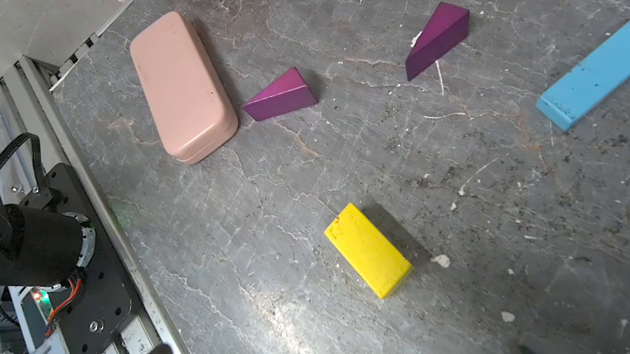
<question>How much jaw opening does the yellow brick require in cm? No need to be exact. Just the number.</question>
<answer>3</answer>
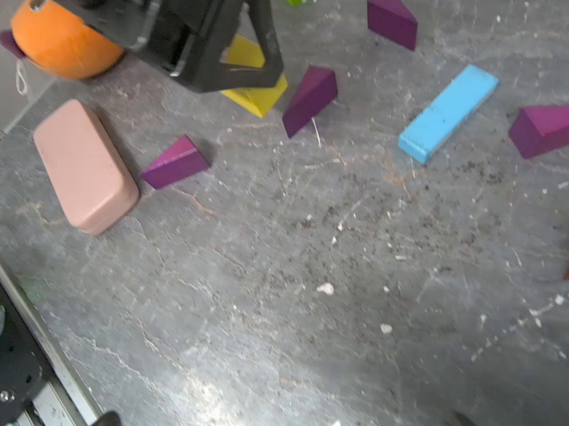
<question>How much jaw opening does the blue bar require in cm? No need to be exact. Just the number.</question>
<answer>3</answer>
